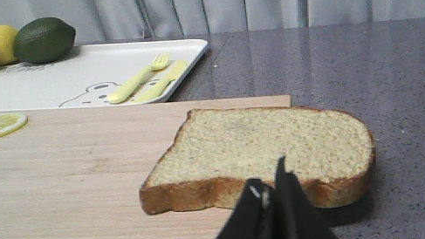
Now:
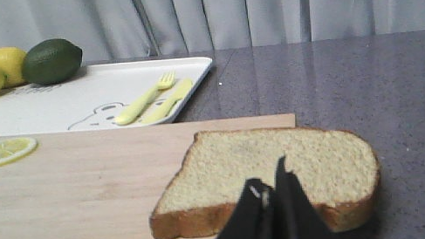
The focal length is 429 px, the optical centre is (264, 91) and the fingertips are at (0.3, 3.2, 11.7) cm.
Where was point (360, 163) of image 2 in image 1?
[355, 142]
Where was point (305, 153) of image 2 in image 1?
[300, 132]
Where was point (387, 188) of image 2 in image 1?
[381, 168]
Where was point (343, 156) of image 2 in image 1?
[338, 135]
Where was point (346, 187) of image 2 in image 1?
[340, 165]
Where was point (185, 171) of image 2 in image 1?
[177, 146]
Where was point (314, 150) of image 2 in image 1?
[309, 129]
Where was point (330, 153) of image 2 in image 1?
[325, 132]
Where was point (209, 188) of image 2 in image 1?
[202, 163]
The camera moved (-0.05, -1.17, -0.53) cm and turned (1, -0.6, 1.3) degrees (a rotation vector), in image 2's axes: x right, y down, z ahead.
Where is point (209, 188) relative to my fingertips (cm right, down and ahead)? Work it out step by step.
In image 1: (202, 163)
Lens distortion: small
With the camera's turn undone = (202, 163) rotated by (-1, 0.6, -1.3) degrees = (208, 172)
Parallax in y = 172 − 188 = -16 px
Pixels from centre = 172 − 91 = 81 px
Depth = (focal length × move down − pixels from centre × move ahead) / parallax = (429 × (-1.17) − 81 × (-0.53)) / (-16) = (-501.93 − (-42.93)) / (-16) = -459 / (-16) = 28.7 cm
Right of the camera = (x − centre x) × depth / focal length = (209 − 264) × 28.7 / 429 = -3.7 cm
Down from the camera = (y − centre y) × depth / focal length = (188 − 91) × 28.7 / 429 = 6.5 cm
From the fingertips = (right, down, depth) − fingertips = (-3.7, 6.5, 28.7) − (0.3, 3.2, 11.7) = (-4.0, 3.3, 17.0) cm
Between the fingers? no
